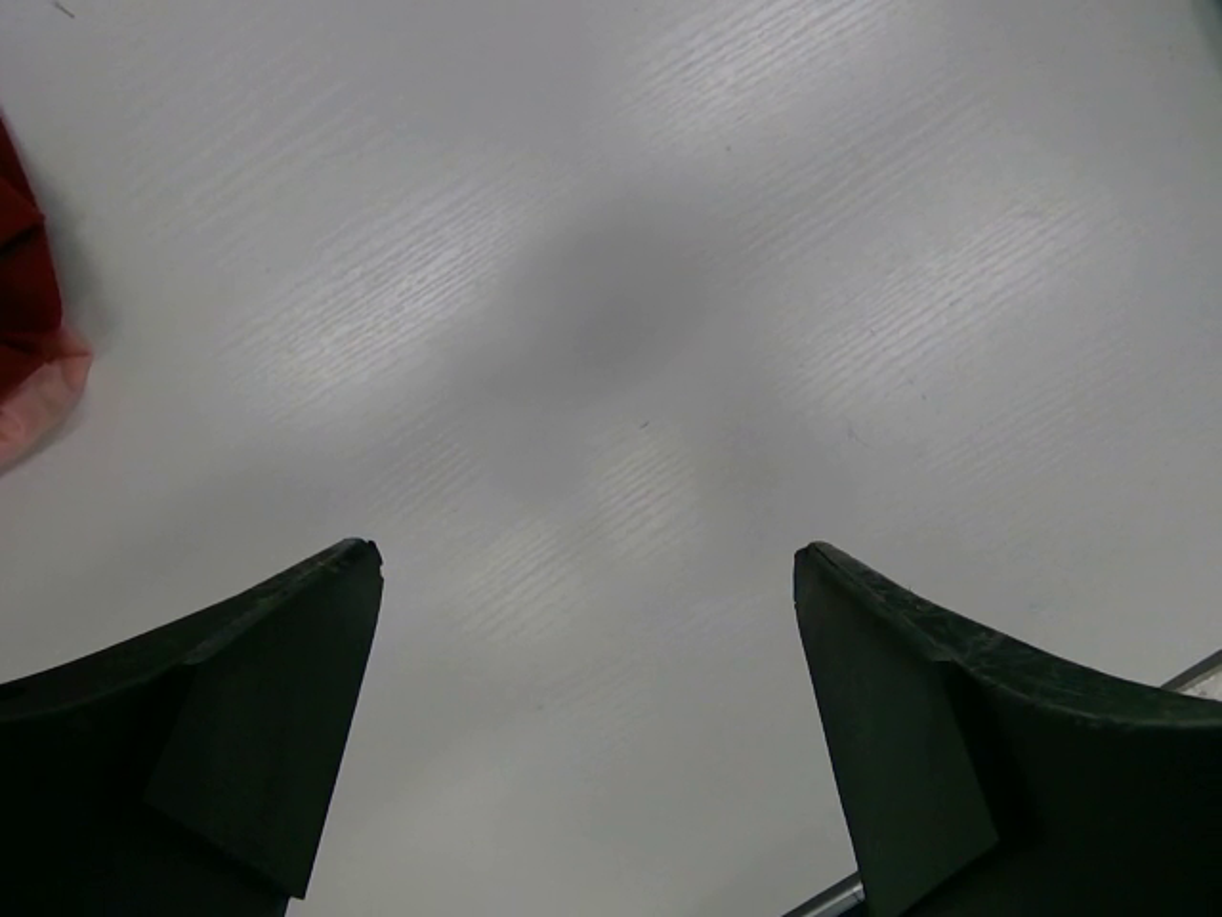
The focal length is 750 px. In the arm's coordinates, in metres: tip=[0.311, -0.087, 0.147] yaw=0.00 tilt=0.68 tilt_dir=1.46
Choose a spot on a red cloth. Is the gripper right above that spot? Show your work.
Red cloth: at (44, 358)
Going straight down, the gripper lands at: (568, 438)
Error right in the image ≈ -0.168 m
Error up in the image ≈ 0.034 m
Image right, in the arm's axes = (cos(yaw), sin(yaw)) = (cos(0.00), sin(0.00)) = (1.000, 0.000)
Image up, in the arm's axes = (-sin(yaw), cos(yaw)) = (0.000, 1.000)
Move = error right × image right + error up × image up = -0.168 × (1.000, 0.000) + 0.034 × (0.000, 1.000) = (-0.168, 0.034) m
Target = tip + move = (0.311, -0.087) + (-0.168, 0.034) = (0.143, -0.053) m
Length of the move = √((-0.168)² + 0.034²) = 0.171 m
Lined up (within 0.02 m)? 0.171 ≥ 0.02, so no
